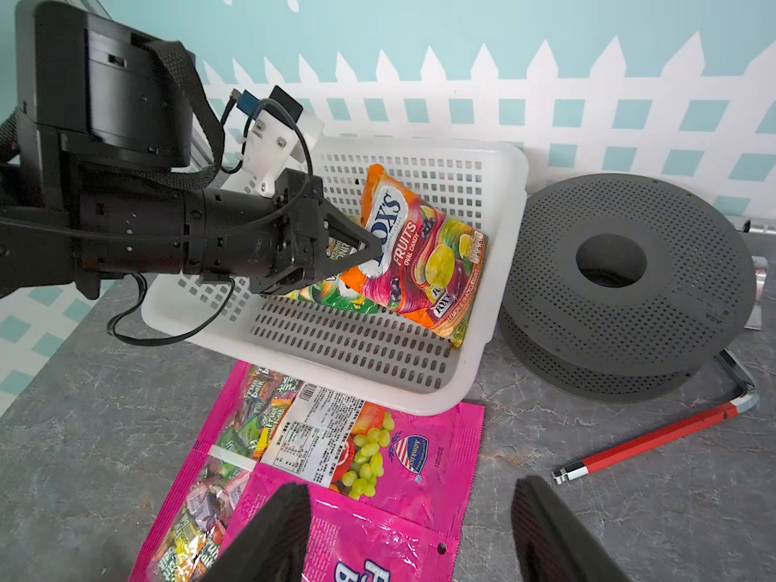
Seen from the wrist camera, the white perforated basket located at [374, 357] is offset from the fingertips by four centimetres to the left.
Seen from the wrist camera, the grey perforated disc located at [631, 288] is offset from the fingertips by eighteen centimetres to the right.
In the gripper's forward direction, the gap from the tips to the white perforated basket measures twenty-seven centimetres.
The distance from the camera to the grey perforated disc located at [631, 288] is thirty centimetres.
